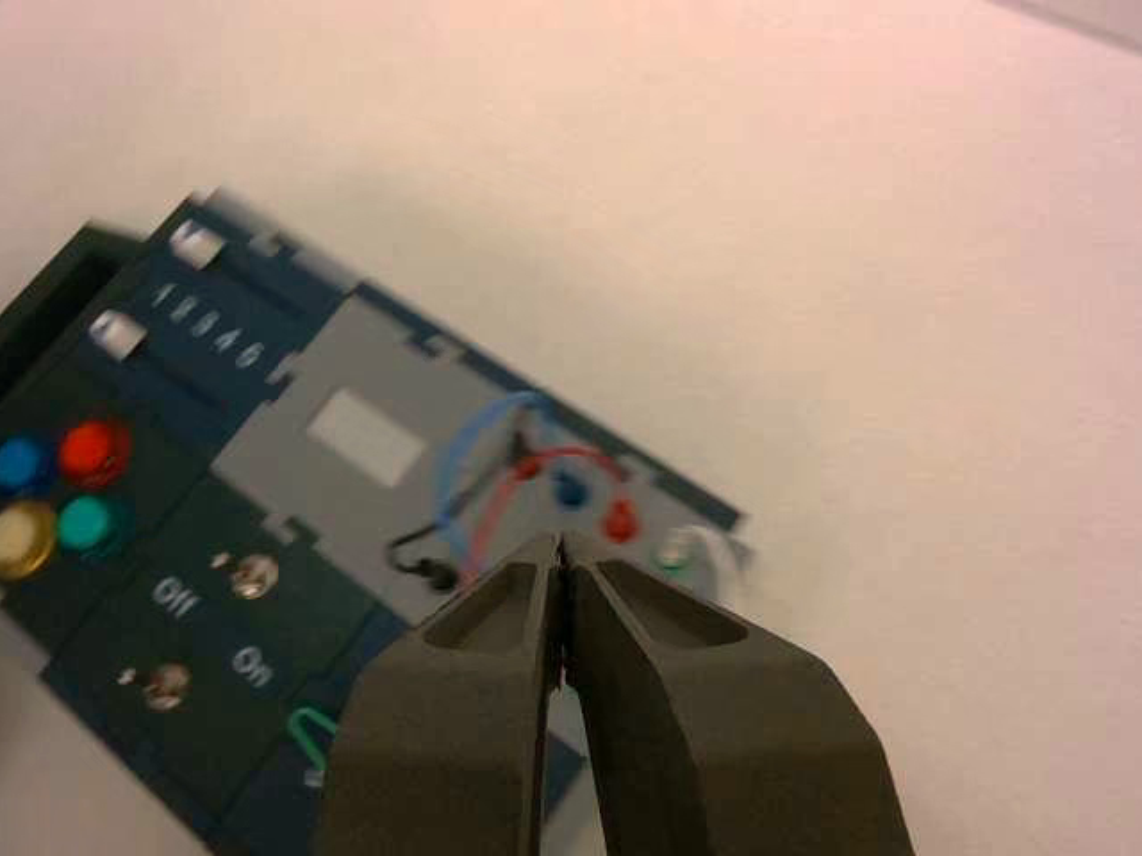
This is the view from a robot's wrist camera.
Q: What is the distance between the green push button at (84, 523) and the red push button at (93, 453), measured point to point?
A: 0.030 meters
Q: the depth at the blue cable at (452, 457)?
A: 0.317 meters
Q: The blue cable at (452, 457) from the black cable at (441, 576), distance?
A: 0.050 meters
